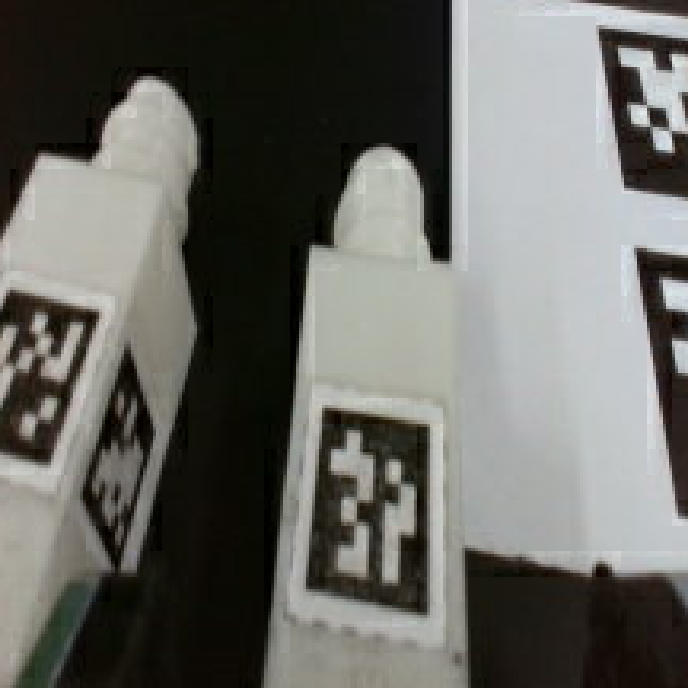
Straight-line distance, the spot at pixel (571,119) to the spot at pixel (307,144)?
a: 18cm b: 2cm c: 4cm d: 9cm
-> d
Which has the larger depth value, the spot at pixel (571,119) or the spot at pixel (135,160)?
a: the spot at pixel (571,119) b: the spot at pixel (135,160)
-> a
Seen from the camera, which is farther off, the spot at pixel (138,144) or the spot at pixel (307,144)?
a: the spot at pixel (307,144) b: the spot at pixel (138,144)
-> a
